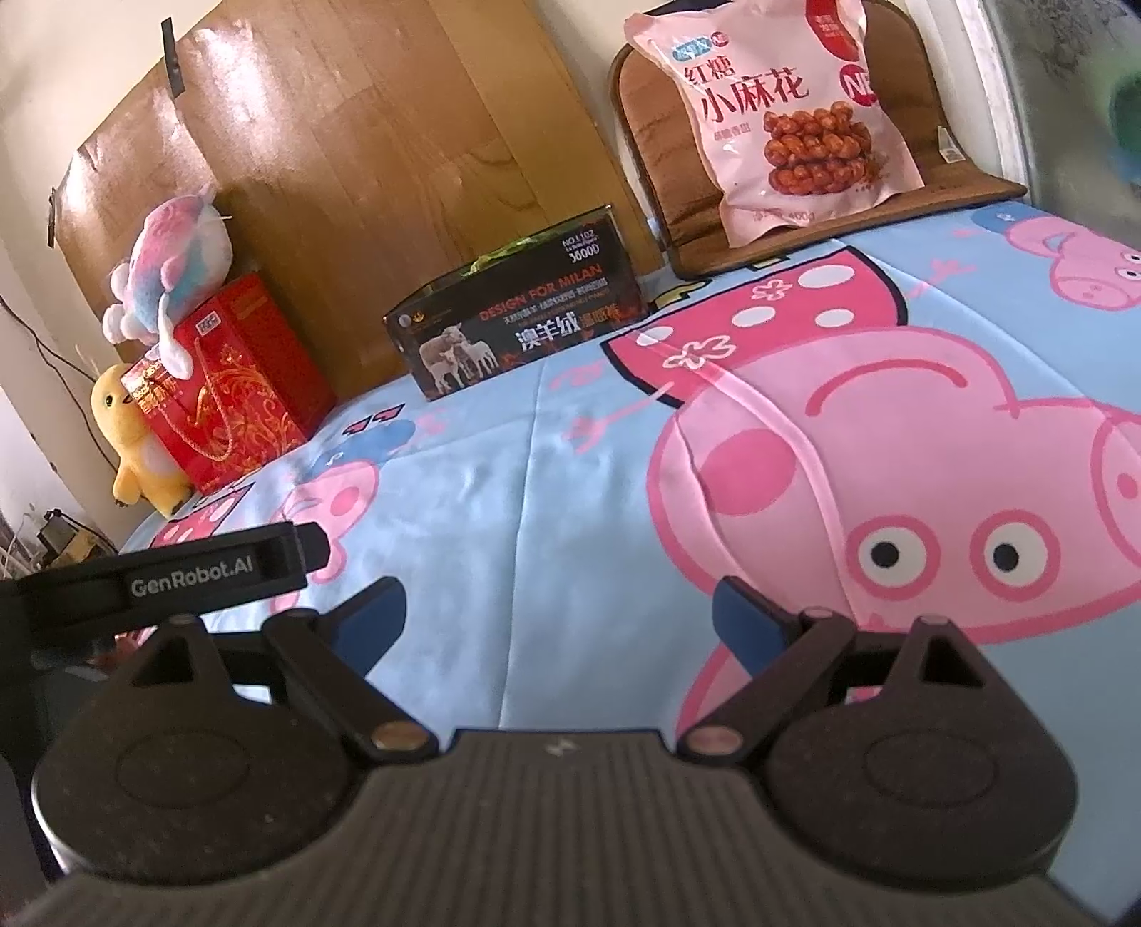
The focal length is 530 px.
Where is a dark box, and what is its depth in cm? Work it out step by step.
Location: (560, 287)
Opposite edges: (492, 254), (533, 358)
Apparent size = √((533 − 492)² + (358 − 254)²) = 112 px
True size ≈ 8.7 cm
Distance = focal length × true size ÷ apparent size = 530 × 8.7 ÷ 112 = 41.2 cm
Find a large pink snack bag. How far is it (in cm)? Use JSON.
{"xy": [798, 142], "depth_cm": 35.0}
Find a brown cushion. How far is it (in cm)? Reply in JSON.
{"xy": [647, 101], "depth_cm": 42.2}
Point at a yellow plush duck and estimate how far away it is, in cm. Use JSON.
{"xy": [148, 471], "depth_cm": 54.7}
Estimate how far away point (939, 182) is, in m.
0.361
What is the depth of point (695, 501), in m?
0.203
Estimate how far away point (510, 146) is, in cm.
45.8
